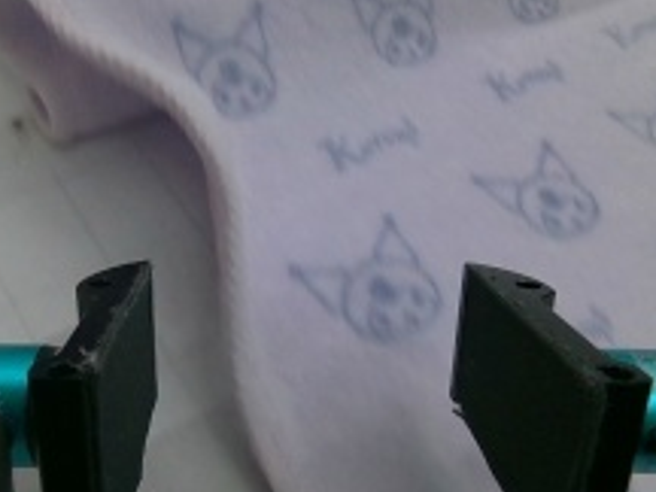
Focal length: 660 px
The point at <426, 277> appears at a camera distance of 0.14 metres.
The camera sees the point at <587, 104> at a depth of 0.19 metres.
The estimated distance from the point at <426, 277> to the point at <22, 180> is 0.09 metres.
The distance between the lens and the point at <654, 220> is 0.17 metres.
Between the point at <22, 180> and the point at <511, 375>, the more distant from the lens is the point at <22, 180>.
